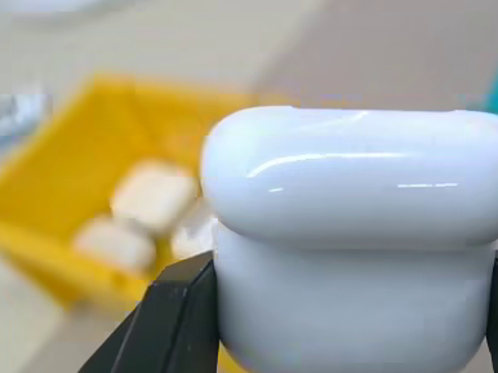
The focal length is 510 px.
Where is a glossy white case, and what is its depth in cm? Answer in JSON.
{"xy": [361, 218], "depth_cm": 7.5}
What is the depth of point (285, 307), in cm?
8.6
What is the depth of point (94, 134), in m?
0.296
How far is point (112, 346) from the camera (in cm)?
7.0
